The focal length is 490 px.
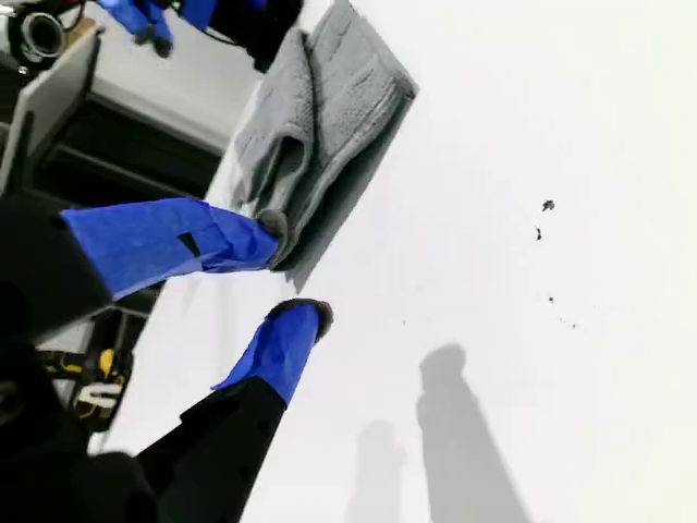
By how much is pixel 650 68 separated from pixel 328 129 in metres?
0.173

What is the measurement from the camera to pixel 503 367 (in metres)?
0.136

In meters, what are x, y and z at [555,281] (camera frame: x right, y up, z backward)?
(0.054, -0.005, -0.131)

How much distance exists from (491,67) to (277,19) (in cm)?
59.7

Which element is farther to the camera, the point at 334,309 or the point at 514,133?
the point at 334,309

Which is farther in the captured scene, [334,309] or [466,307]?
[334,309]

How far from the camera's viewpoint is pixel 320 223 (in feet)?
0.949

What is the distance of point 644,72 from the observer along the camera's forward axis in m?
0.129

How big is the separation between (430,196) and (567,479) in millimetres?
115

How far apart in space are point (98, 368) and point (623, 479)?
101.4cm

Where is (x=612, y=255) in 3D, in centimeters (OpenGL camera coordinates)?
(6.3, 0.2, -12.0)

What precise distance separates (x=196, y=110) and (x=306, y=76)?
51.17 inches

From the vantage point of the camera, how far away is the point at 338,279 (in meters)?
0.243

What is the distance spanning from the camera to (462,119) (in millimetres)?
195

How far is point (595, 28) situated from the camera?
14.9 centimetres

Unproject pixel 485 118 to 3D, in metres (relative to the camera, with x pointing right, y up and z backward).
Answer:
(0.049, 0.053, -0.182)

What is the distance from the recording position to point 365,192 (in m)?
0.250

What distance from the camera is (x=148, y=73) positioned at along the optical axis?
1370mm

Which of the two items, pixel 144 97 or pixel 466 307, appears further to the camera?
pixel 144 97

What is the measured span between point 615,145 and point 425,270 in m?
0.076

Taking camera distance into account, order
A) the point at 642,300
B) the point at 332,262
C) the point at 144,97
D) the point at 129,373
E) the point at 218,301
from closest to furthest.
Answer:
the point at 642,300 → the point at 332,262 → the point at 218,301 → the point at 129,373 → the point at 144,97

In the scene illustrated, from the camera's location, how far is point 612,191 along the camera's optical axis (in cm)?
12.6

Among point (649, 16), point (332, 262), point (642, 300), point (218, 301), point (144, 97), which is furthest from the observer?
point (144, 97)
